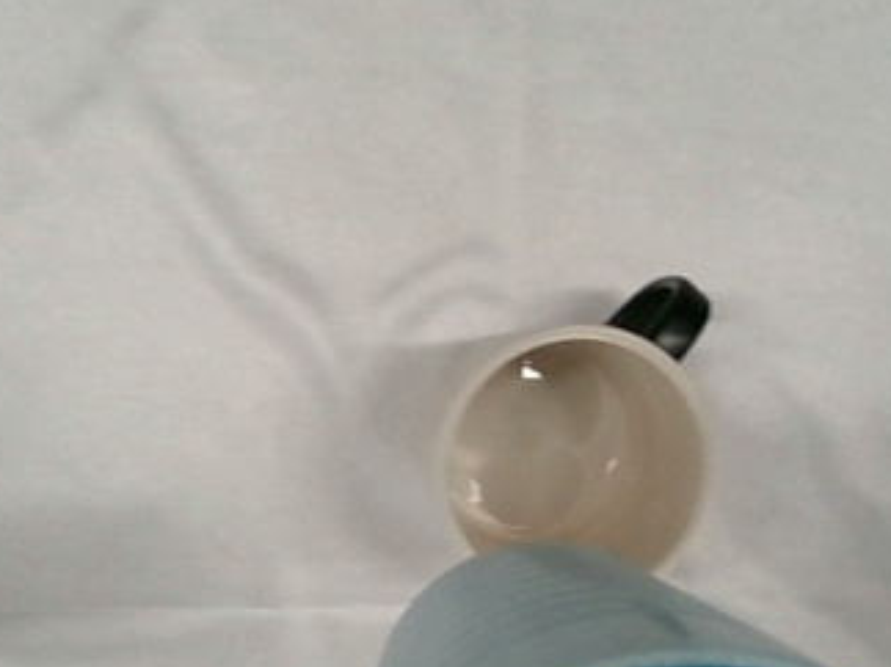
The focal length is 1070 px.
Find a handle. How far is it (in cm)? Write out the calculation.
Pixel: (671, 310)
Endpoints: (634, 294), (702, 330)
Size in pixels = sqrt((702 - 634)**2 + (330 - 294)**2) = 77 px
Actual size ~ 3.0 cm
Depth = focal length * actual size / size in pixels = 1070 * 3.0 / 77 = 41.7 cm
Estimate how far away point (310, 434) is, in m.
0.427
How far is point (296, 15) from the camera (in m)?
0.412
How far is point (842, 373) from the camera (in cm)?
45.1
